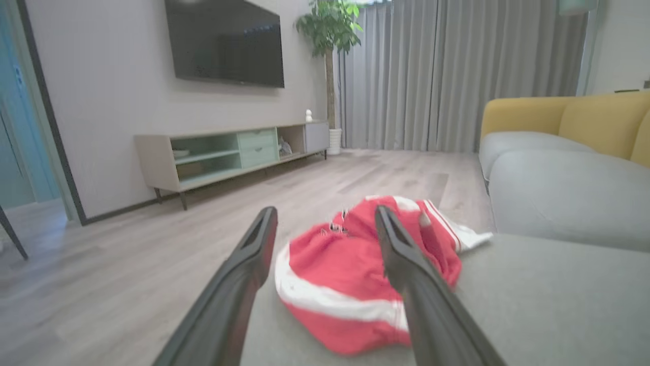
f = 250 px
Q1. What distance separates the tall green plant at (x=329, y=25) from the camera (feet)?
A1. approx. 9.5 ft

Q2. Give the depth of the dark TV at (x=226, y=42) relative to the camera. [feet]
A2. approx. 6.6 ft

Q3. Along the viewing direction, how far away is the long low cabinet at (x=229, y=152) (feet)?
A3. approx. 6.4 ft

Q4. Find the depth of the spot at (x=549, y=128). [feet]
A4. approx. 7.2 ft

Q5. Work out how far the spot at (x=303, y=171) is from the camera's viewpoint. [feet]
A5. approx. 8.7 ft

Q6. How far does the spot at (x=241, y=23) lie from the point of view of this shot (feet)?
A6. approx. 6.9 ft

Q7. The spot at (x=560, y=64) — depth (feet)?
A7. approx. 8.7 ft

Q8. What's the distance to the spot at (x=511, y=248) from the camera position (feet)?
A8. approx. 1.3 ft

